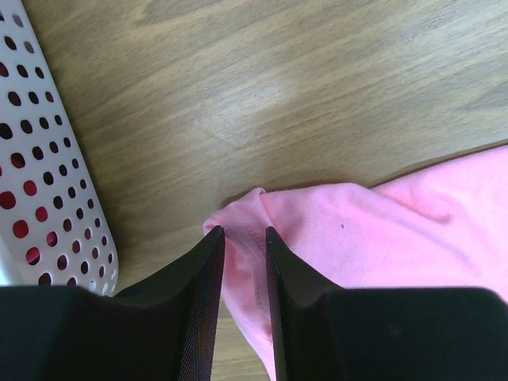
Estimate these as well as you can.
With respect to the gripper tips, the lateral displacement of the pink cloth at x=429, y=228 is 9.1 cm right.
